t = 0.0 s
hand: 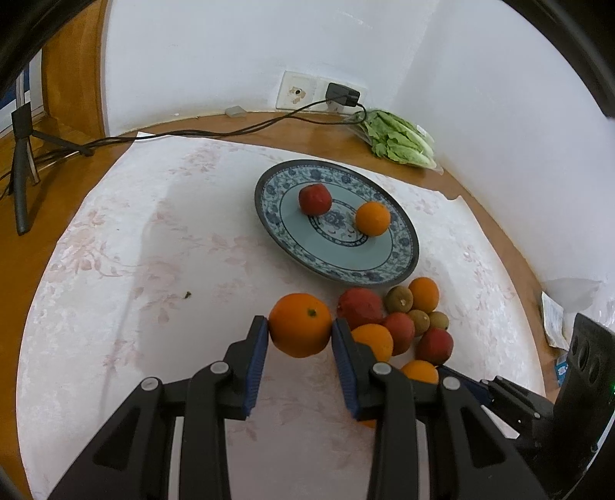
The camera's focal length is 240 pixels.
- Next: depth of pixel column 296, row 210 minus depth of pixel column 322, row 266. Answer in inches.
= 1.4
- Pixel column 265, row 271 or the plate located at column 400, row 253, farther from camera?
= plate located at column 400, row 253
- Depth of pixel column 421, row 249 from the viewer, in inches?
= 10.3
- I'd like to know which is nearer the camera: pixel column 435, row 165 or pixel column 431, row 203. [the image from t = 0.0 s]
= pixel column 431, row 203
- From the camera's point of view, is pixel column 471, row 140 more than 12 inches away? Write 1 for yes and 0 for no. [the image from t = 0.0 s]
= 1
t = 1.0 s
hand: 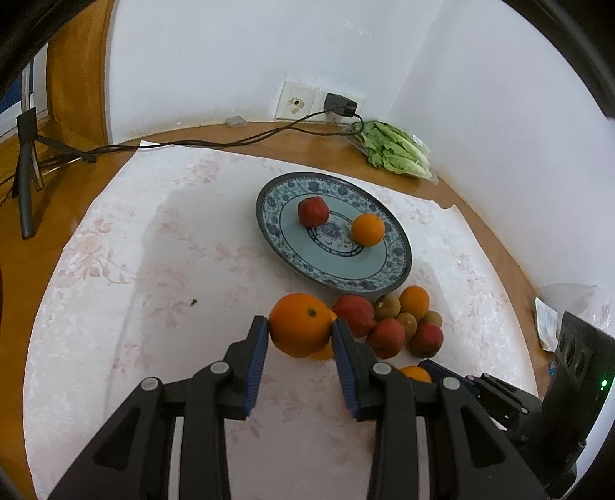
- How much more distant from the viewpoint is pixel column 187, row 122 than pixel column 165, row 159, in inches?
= 2.8
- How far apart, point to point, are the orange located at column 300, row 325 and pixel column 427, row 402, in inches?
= 2.7
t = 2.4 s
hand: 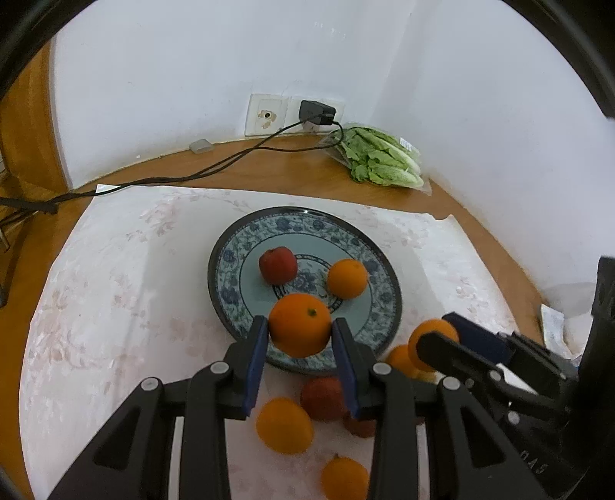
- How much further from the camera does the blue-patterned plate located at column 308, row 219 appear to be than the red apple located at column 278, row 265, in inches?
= 2.8
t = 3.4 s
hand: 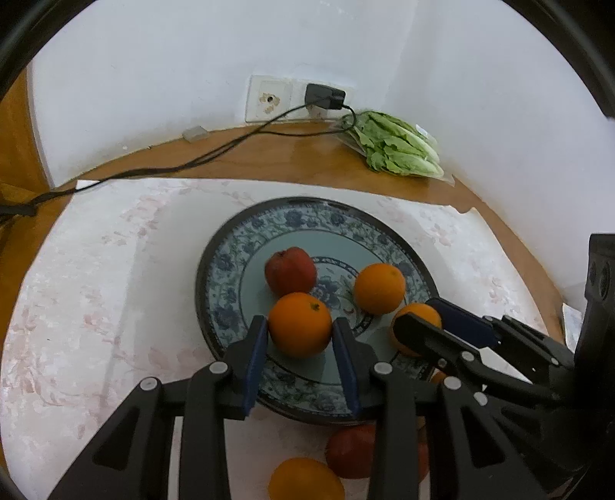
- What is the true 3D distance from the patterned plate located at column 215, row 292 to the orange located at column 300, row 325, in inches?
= 2.3
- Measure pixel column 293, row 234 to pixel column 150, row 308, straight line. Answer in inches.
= 4.7
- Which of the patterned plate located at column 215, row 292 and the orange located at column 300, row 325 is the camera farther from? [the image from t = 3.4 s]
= patterned plate
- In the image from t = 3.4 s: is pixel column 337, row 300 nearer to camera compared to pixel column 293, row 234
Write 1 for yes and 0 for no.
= 1
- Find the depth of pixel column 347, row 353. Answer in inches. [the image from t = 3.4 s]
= 3.5
